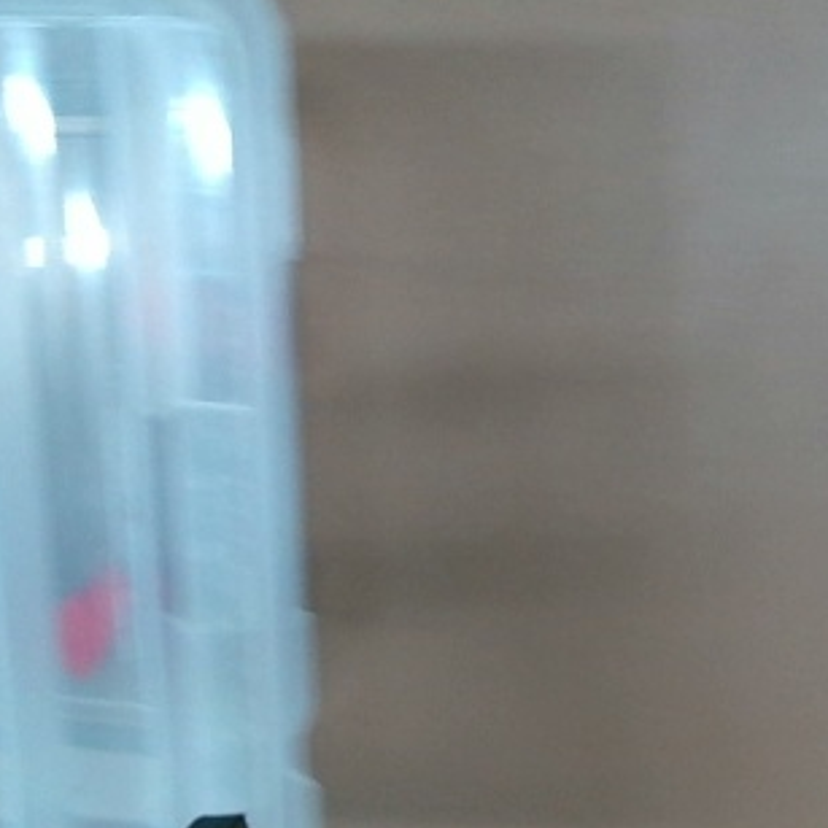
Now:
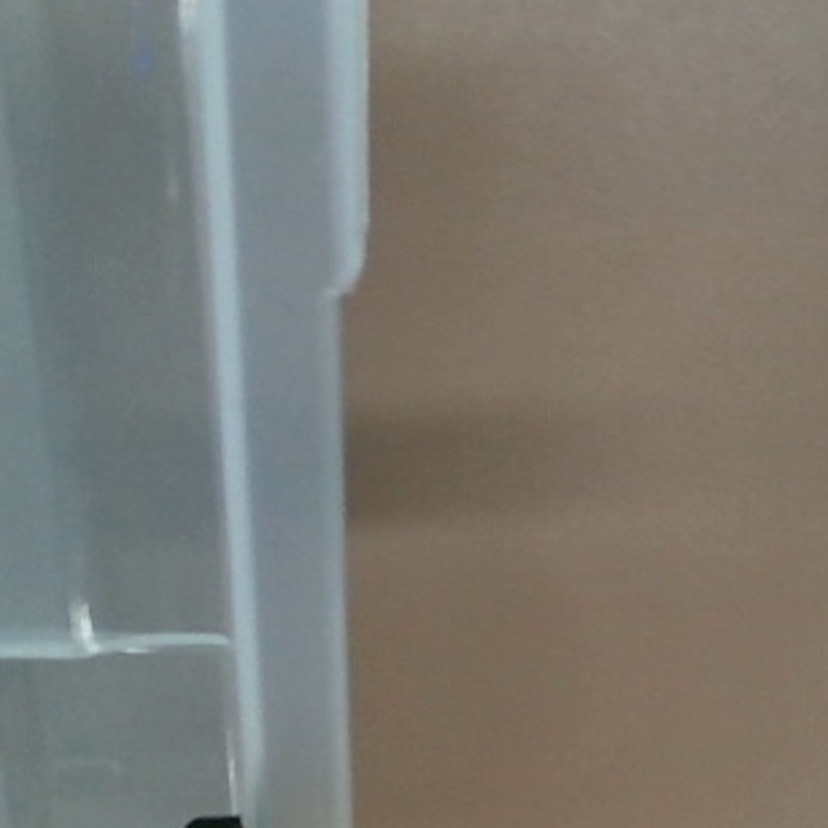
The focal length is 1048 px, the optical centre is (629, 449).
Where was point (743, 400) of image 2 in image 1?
out of view
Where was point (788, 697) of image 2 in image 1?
out of view
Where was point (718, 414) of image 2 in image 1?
out of view
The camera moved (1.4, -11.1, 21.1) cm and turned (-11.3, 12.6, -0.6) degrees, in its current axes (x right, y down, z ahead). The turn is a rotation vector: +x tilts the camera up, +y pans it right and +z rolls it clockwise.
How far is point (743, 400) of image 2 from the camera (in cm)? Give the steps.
In image 1: out of view, so can't triangulate
Depth by eye ≈ 32.7 cm
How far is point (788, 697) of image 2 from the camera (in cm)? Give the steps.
In image 1: out of view, so can't triangulate
Depth by eye ≈ 37.2 cm
